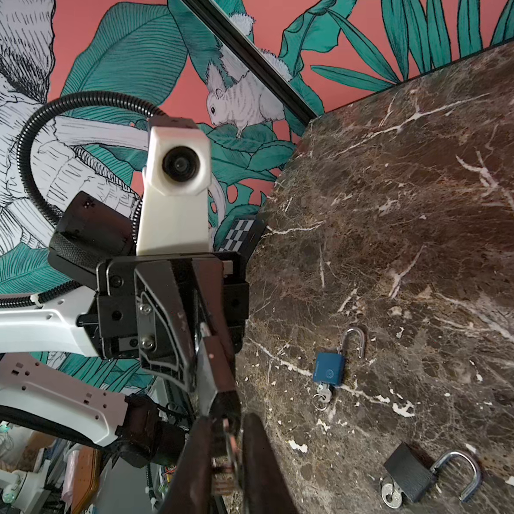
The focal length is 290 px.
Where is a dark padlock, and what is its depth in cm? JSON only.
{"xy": [411, 475], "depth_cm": 24.8}
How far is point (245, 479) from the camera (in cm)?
6.9
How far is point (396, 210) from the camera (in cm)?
40.9
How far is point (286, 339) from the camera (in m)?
0.47
